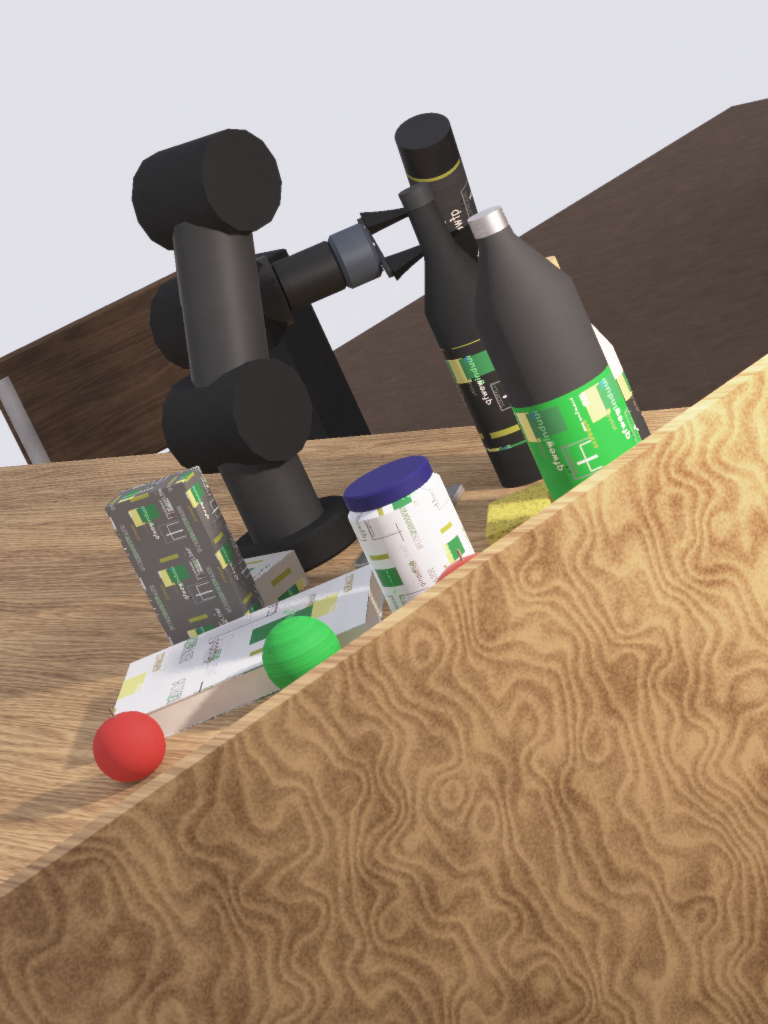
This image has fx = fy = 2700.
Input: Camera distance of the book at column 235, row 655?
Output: roughly 2.38 metres
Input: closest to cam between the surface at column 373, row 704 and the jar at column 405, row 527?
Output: the surface at column 373, row 704
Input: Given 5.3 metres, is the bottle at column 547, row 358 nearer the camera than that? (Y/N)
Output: Y
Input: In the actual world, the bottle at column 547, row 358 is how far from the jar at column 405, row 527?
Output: roughly 0.18 metres
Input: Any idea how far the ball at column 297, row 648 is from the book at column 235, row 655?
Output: roughly 0.15 metres
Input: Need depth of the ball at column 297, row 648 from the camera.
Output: roughly 2.24 metres
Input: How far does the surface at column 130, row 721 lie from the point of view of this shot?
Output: roughly 2.24 metres
